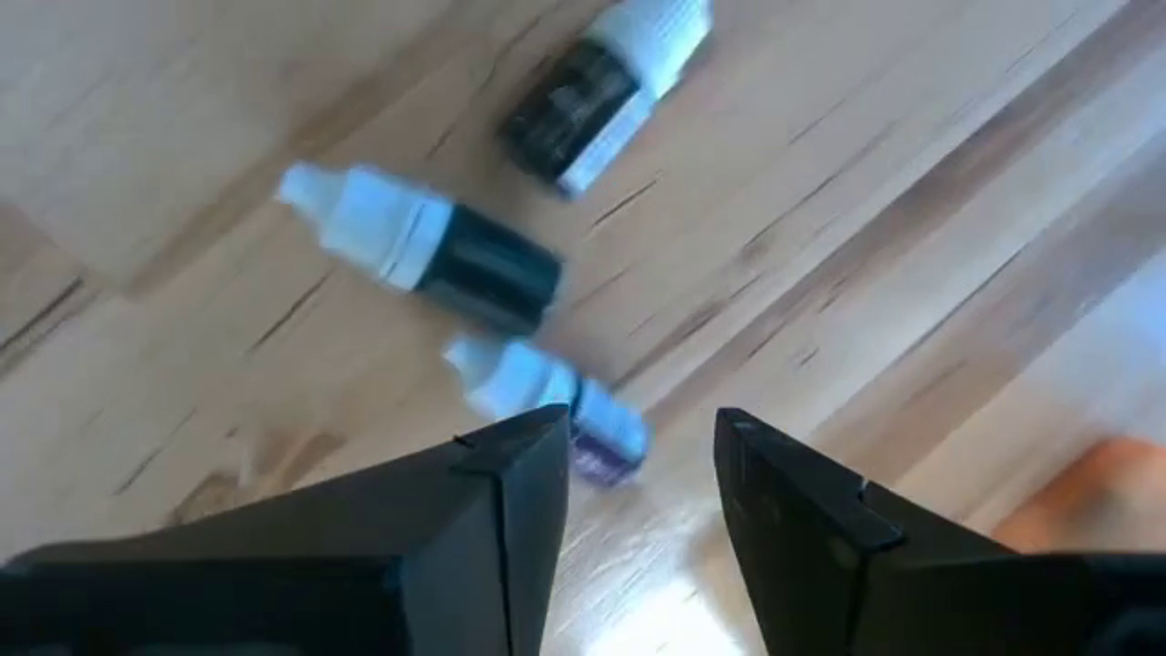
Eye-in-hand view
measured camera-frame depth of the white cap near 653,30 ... 9.9 cm
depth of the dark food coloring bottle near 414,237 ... 9.7 cm
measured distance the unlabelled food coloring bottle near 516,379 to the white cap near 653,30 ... 6.7 cm
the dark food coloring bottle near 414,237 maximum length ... 4.9 cm
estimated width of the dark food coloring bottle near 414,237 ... 1.7 cm
